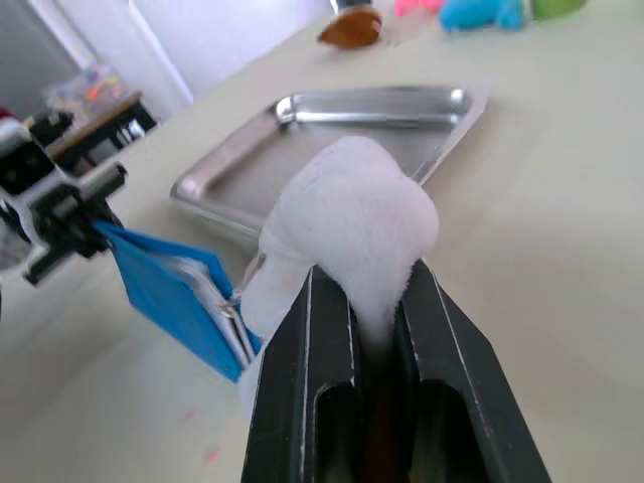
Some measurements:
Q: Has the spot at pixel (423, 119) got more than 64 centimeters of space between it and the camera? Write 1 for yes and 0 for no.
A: 0
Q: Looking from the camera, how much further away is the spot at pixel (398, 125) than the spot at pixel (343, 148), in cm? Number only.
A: 30
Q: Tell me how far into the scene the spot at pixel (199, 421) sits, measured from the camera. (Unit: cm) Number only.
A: 23
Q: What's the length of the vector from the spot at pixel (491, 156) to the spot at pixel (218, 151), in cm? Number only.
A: 30
